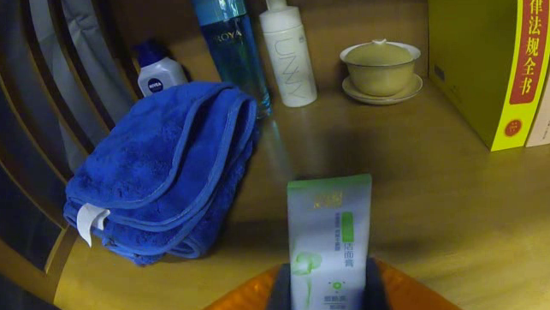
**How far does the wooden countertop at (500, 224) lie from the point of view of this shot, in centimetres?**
13.7 centimeters

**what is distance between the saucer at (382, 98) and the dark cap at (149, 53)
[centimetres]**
28.1 centimeters

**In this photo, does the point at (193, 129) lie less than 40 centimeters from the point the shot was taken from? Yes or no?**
yes

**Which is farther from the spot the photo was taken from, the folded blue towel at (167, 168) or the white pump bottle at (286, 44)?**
the white pump bottle

